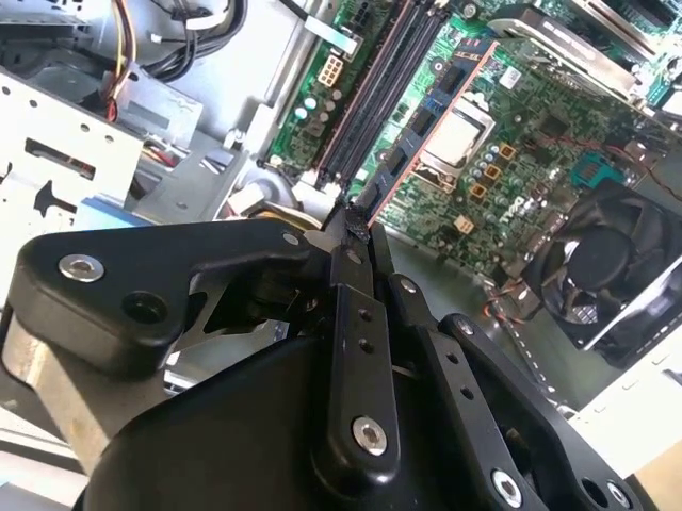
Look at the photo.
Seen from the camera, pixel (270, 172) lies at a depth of 35 cm.
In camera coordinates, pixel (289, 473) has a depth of 6 cm.
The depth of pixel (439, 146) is 32 cm.
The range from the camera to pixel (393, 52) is 29 cm.
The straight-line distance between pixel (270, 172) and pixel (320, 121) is 6 cm.
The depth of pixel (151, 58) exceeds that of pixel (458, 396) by 23 cm.
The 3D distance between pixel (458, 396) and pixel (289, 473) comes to 4 cm.
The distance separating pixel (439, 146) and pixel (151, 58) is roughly 22 cm.
